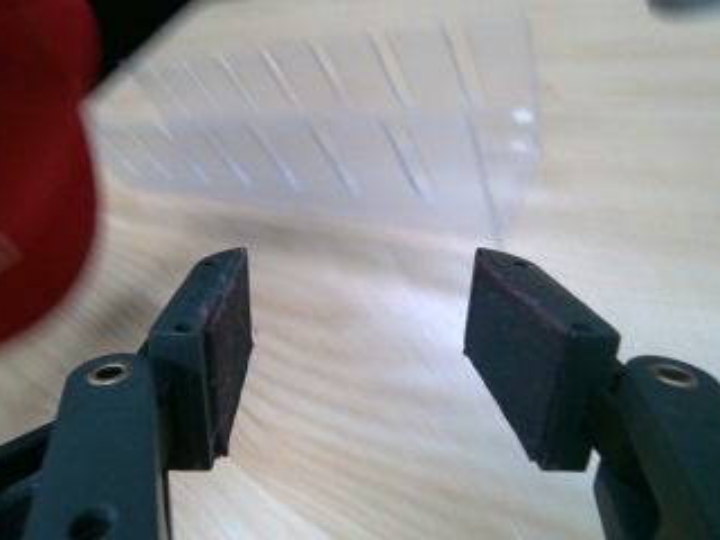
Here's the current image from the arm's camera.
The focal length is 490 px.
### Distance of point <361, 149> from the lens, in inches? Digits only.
8.4

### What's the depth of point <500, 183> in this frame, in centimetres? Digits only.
24.0

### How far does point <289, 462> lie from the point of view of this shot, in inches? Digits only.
7.6

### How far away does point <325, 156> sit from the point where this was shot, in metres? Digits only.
0.229

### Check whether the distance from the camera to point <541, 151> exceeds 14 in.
no

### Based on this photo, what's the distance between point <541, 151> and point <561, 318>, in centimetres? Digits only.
18.6

